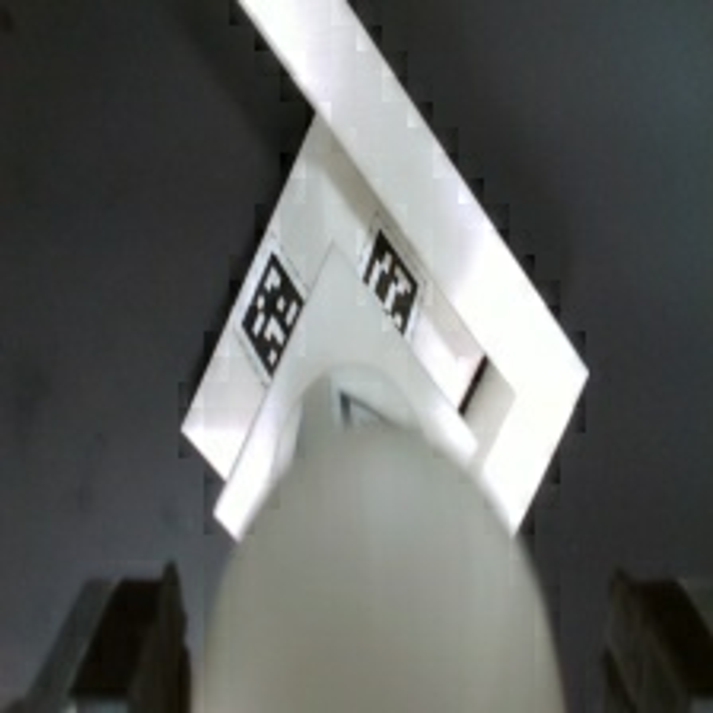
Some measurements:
**Question:** In this picture, how far from the camera is the spot at <558, 243>?
**Answer:** 8.4 inches

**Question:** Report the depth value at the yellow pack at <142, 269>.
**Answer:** I can't see the yellow pack here.

**Question:** Based on this photo, what's the distance between the spot at <459, 125> and the bulb at <367, 574>?
**Answer:** 6.0 inches

**Question:** So how far is the spot at <370, 654> from the spot at <523, 393>?
**Answer:** 5.2 inches

